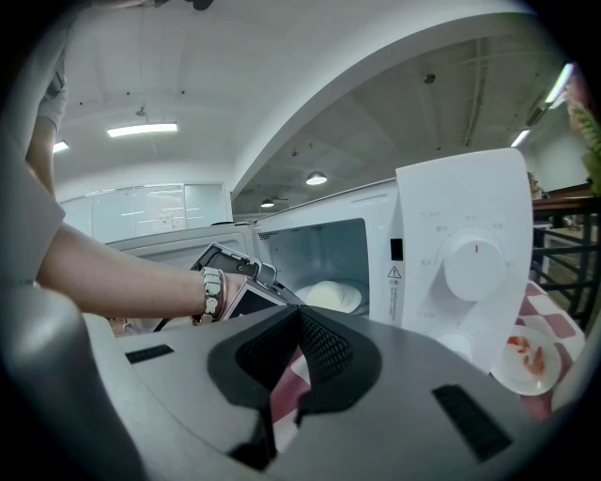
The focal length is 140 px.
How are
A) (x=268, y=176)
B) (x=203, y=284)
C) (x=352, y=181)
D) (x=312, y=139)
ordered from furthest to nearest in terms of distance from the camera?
(x=352, y=181)
(x=268, y=176)
(x=312, y=139)
(x=203, y=284)

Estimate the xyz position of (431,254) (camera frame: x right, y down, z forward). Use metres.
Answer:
(0.096, 0.011, 0.083)

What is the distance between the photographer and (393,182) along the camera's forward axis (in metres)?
0.12

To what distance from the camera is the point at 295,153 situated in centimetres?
359.5

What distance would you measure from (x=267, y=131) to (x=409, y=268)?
2.19 meters

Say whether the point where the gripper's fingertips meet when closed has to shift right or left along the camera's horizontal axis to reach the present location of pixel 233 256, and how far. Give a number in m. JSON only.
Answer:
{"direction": "left", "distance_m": 0.092}

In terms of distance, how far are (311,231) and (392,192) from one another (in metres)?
0.38

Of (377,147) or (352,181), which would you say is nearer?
(377,147)

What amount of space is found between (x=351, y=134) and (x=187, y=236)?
4.15m

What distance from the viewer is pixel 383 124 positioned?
8.577ft

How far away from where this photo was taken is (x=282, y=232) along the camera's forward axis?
0.41 m

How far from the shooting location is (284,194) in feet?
20.00

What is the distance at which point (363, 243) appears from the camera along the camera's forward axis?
421mm

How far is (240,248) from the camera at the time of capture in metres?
0.34

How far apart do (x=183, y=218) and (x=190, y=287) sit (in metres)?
3.51

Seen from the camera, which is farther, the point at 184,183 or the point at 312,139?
the point at 312,139

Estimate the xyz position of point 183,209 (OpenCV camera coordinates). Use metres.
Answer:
(-2.589, -0.641, 2.548)

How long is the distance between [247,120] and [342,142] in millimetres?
2468

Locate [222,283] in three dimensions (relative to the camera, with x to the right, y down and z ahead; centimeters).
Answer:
(-8.4, 4.6, 13.4)

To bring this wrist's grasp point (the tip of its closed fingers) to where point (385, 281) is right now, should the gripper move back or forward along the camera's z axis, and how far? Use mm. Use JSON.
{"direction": "forward", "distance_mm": 35}

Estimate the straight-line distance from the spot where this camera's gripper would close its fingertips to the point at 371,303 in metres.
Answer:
0.11

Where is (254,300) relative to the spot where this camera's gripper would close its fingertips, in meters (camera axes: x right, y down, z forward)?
(-0.041, 0.008, 0.026)

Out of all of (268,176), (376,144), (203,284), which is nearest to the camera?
(203,284)

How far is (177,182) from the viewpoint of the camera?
7.945 ft

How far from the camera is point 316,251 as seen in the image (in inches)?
20.46

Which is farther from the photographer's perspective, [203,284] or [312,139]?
[312,139]

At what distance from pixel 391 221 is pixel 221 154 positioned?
4.04m
